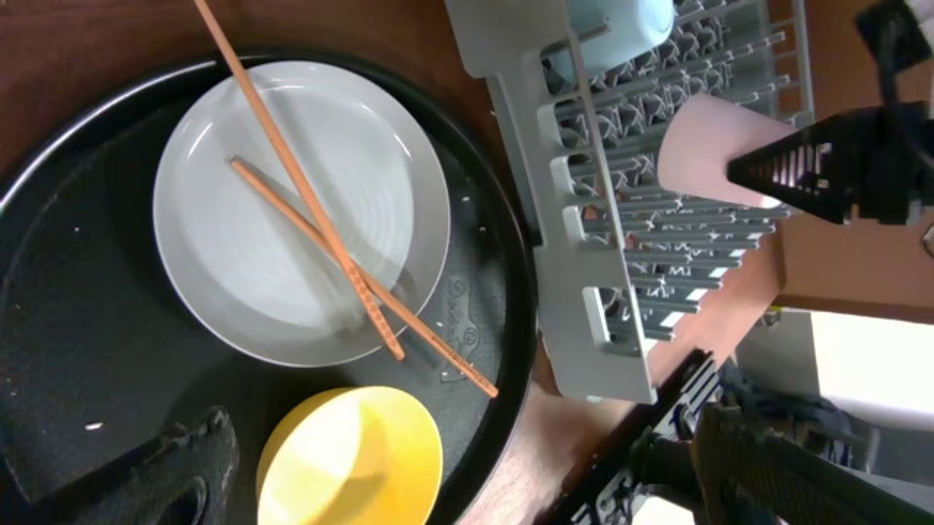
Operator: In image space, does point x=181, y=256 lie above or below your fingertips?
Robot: above
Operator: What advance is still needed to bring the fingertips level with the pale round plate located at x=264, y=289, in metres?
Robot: 0.181
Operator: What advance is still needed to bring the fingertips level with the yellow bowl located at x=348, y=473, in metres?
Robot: 0.159
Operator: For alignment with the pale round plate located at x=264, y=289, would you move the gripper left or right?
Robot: left
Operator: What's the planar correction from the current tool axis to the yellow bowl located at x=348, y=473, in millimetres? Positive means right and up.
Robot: [-83, -203]
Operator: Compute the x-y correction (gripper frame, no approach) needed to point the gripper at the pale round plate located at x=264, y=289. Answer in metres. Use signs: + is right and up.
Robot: [-0.123, -0.069]
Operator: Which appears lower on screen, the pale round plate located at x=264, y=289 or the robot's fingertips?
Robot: the robot's fingertips
